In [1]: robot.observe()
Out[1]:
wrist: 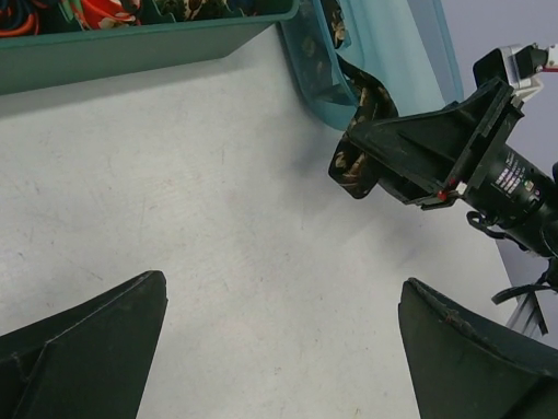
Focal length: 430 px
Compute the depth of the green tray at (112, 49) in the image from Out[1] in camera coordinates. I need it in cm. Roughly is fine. approx. 26 centimetres
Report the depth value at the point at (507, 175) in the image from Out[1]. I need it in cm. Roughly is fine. approx. 32 centimetres
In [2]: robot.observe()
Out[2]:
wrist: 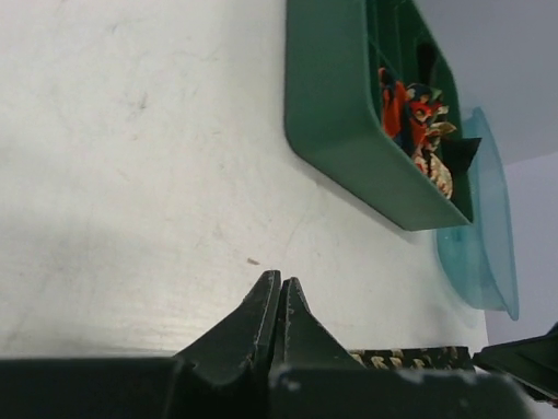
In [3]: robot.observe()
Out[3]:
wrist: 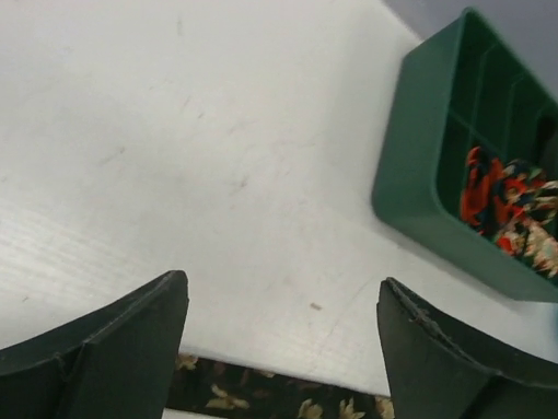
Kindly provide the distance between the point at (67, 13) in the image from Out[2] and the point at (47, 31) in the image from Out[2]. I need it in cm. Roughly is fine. approx. 2 centimetres
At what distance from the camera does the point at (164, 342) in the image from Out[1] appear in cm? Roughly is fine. approx. 30 centimetres
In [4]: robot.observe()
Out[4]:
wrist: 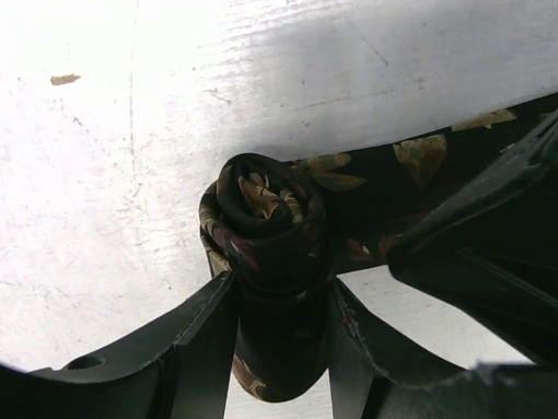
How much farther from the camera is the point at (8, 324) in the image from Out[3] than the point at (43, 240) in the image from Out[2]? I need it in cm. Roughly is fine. 6 centimetres
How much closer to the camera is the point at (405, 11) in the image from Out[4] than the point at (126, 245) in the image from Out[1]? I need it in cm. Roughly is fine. 13 centimetres
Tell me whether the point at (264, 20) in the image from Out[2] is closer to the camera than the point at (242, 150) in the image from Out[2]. nope
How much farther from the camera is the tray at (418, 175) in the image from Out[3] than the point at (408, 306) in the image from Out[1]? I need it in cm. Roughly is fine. 24 centimetres
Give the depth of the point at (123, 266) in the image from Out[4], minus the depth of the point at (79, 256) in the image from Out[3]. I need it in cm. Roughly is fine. -7 centimetres
